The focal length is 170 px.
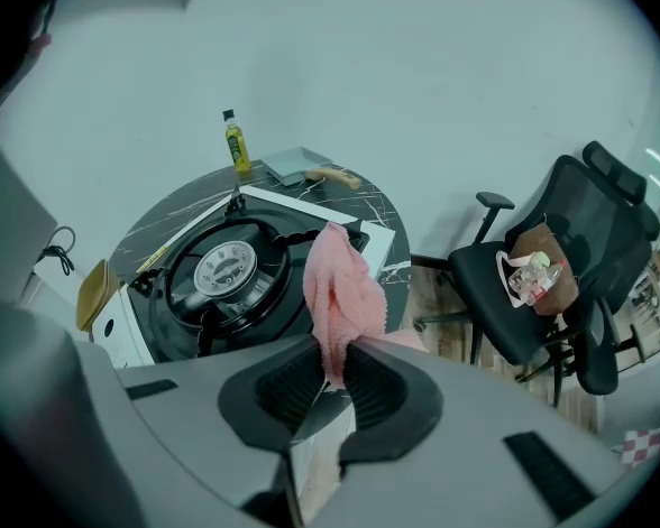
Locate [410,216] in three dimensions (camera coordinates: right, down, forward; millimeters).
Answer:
(436, -254, 845)

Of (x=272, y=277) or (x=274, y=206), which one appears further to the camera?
(x=274, y=206)

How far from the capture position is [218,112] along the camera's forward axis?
526mm

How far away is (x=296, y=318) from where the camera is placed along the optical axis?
0.13 meters

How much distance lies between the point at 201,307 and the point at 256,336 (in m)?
0.07

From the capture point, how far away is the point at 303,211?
8.28 inches

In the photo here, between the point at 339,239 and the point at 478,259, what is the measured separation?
2.526 feet

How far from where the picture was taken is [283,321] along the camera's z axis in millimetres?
125

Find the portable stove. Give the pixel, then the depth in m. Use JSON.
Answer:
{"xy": [225, 268], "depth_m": 0.167}

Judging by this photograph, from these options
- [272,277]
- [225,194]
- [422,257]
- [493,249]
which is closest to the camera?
[272,277]

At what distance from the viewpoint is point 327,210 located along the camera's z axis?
0.699 ft

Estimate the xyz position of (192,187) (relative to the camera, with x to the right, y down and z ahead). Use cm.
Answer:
(-48.9, -26.1, 47.6)

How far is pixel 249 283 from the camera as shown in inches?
5.95

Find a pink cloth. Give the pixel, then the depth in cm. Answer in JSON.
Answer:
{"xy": [341, 296], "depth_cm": 10.2}

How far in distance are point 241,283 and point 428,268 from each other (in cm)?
122.5

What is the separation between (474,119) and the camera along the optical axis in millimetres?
388

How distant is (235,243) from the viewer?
179 millimetres

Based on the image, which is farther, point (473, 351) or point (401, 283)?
point (473, 351)

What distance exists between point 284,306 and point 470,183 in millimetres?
915
